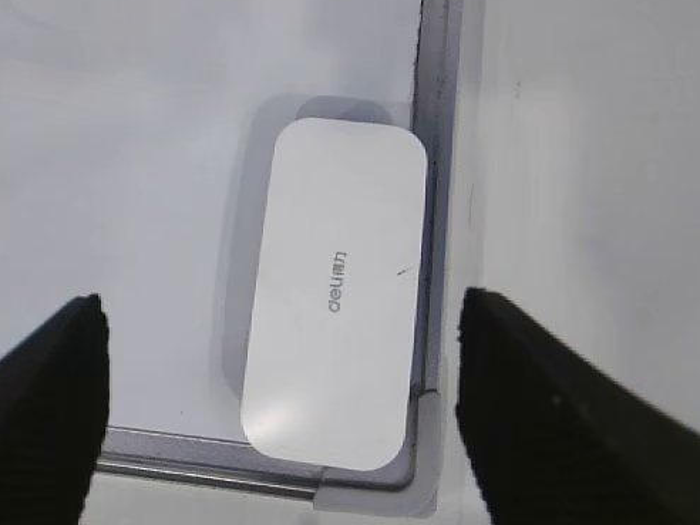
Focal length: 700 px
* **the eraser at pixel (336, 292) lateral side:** right
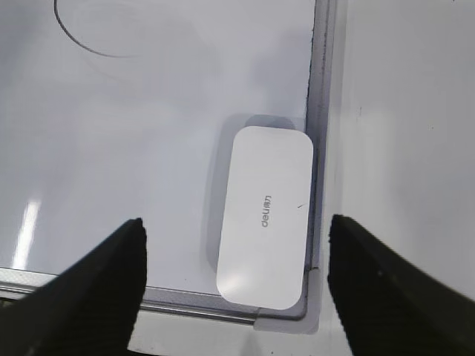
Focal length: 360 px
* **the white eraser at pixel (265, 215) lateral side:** right
